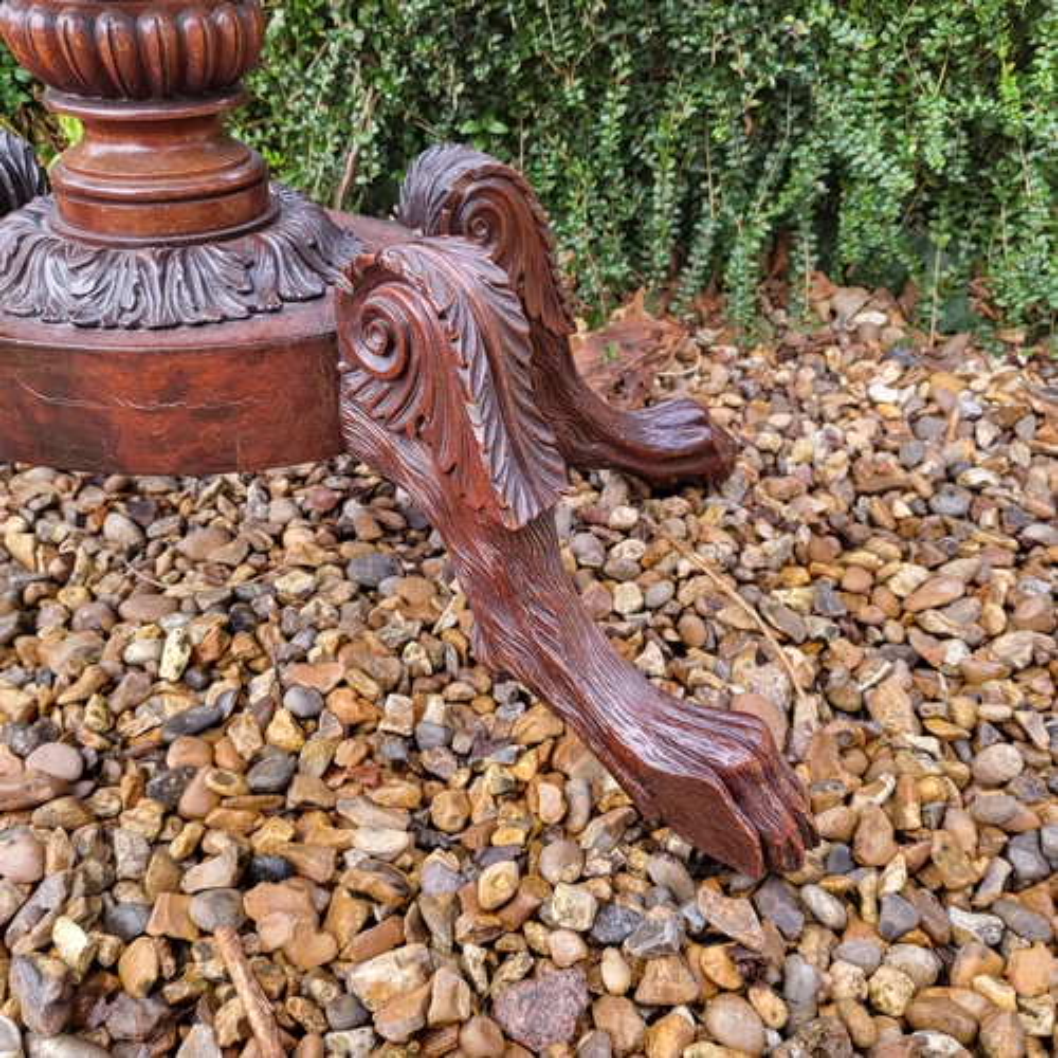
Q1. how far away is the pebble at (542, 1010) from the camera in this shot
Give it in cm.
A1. roughly 86.7 cm

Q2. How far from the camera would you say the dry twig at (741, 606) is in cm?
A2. roughly 111.5 cm

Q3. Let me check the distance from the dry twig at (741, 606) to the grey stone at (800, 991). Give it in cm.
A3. roughly 29.0 cm

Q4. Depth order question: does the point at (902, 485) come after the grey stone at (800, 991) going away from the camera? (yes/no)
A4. yes

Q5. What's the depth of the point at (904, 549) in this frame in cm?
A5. roughly 119.5 cm

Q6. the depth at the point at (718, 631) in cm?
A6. roughly 110.1 cm

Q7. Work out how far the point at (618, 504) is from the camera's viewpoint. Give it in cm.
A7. roughly 122.3 cm

